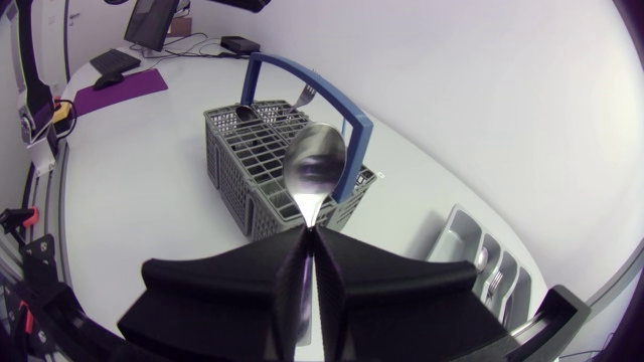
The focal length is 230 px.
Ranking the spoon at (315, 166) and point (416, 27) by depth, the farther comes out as point (416, 27).
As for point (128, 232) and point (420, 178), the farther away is point (420, 178).
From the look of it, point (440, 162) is six hundred fifty-two millimetres from the camera.
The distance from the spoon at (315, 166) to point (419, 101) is six hundred sixty-four millimetres.
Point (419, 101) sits six hundred forty-one millimetres from the camera.
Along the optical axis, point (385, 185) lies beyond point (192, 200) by one hundred fifty-six millimetres.
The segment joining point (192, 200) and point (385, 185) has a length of three hundred eighty millimetres.
